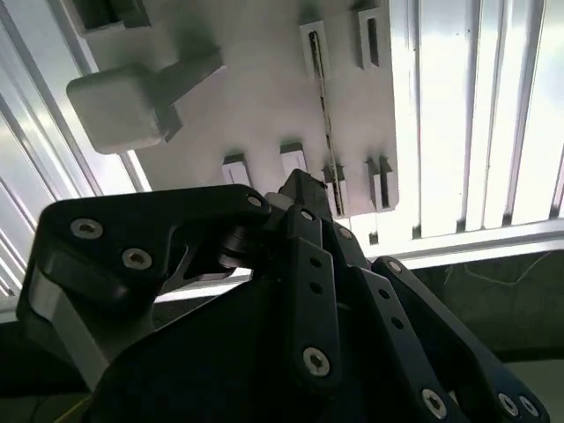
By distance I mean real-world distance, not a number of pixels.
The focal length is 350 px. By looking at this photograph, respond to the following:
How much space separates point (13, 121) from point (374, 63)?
0.286 metres

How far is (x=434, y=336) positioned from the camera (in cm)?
10.1

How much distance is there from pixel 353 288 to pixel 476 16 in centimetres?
23.2

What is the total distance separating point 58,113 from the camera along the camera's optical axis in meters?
0.278

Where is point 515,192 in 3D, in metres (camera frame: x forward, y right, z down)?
(0.299, 0.204, -0.014)

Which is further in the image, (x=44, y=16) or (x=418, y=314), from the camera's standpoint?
(x=44, y=16)

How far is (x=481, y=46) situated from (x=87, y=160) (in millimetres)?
321

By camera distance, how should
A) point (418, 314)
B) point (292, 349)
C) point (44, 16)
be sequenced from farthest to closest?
point (44, 16) > point (418, 314) > point (292, 349)

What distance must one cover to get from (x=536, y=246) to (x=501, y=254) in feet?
0.100

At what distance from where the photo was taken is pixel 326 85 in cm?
25.2

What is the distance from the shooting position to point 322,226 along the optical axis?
0.134m

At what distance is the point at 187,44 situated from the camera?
0.242 metres

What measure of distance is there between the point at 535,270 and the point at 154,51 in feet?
5.058

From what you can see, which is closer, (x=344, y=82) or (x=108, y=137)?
(x=108, y=137)

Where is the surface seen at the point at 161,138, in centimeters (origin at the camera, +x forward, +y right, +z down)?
(13.7, -4.7, -2.7)

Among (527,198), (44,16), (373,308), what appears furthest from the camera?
(527,198)

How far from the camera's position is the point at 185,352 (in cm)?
6.4

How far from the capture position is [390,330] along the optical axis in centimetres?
8.1

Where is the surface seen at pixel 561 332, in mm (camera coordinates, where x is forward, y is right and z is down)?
(1473, 1199, 528)

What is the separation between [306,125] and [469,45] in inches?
4.98

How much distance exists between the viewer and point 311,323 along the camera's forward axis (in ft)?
0.239

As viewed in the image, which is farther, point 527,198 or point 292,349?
point 527,198

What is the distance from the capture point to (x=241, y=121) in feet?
0.878
